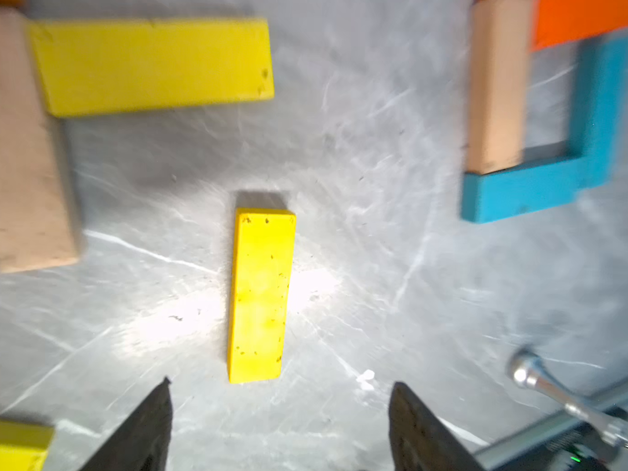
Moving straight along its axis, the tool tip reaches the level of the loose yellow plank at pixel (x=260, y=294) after 6.6 cm.
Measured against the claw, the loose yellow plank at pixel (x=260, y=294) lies left.
